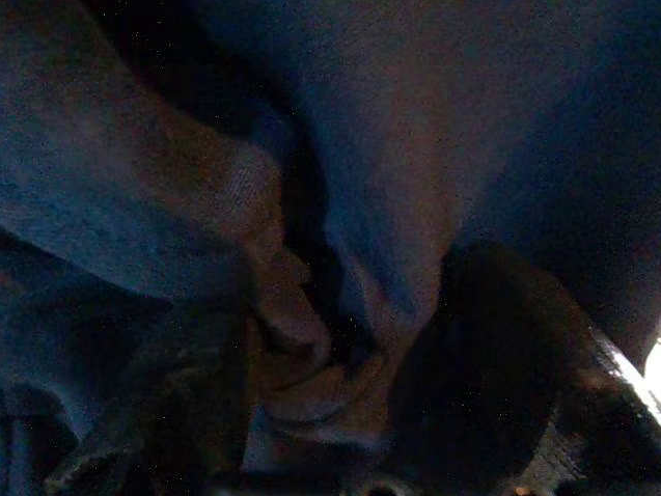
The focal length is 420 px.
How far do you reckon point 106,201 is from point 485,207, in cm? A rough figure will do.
7
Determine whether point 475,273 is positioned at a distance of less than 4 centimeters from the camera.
No
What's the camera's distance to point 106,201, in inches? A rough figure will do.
2
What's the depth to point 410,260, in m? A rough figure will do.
0.08
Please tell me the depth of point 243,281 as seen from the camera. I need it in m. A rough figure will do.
0.07
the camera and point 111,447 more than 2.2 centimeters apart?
Yes
